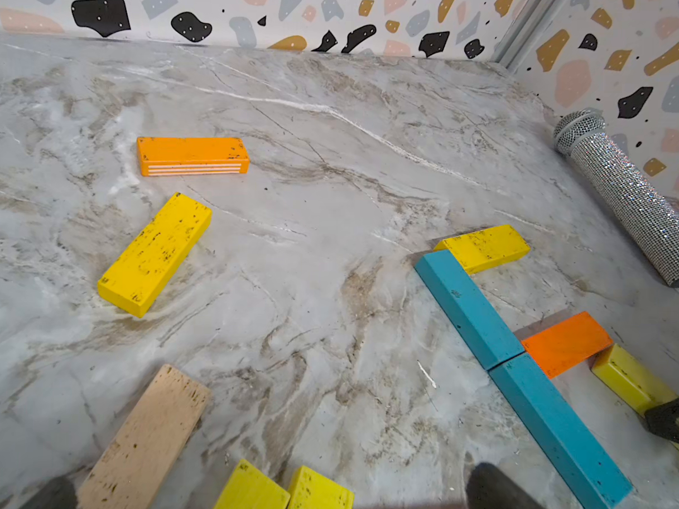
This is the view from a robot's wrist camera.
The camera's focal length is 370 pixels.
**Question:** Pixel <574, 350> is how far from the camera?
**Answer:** Close to 31.8 cm.

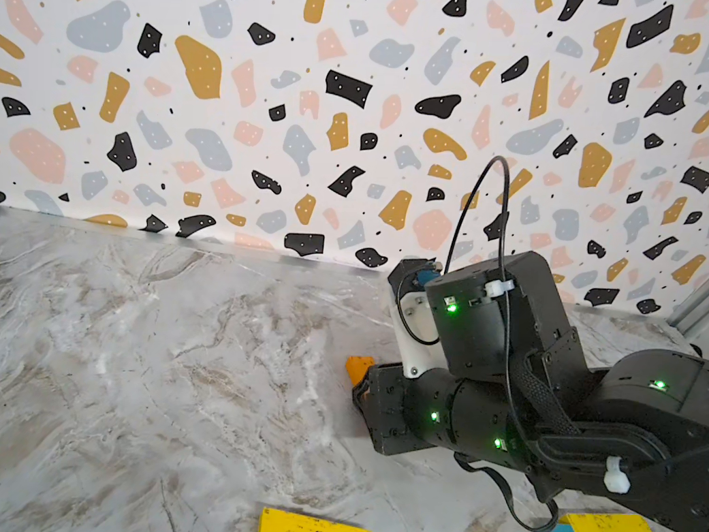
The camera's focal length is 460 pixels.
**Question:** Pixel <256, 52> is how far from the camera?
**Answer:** Close to 48.0 cm.

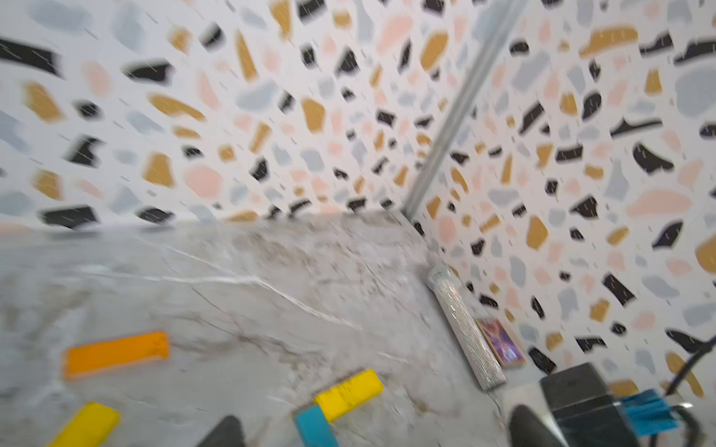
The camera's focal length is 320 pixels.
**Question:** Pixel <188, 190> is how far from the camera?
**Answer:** Close to 51.2 cm.

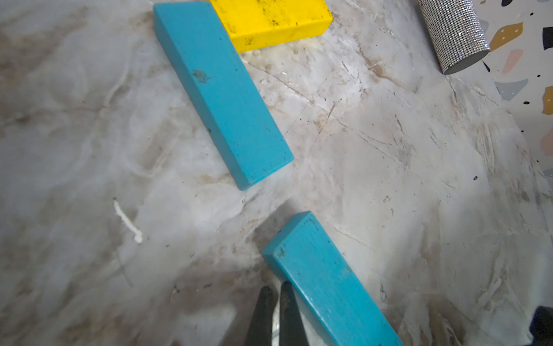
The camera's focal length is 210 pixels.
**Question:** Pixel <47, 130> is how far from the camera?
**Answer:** Close to 7.4 cm.

